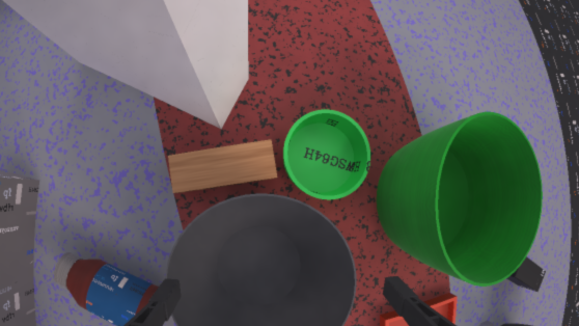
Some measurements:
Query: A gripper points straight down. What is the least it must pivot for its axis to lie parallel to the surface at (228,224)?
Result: ~31 degrees
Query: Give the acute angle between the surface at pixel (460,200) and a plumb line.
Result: ~90 degrees
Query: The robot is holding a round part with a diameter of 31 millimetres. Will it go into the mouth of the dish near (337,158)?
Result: Yes
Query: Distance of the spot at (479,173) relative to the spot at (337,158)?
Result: ~136 millimetres
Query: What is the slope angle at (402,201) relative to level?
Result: ~88 degrees
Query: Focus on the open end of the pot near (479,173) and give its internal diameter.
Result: ~109 millimetres
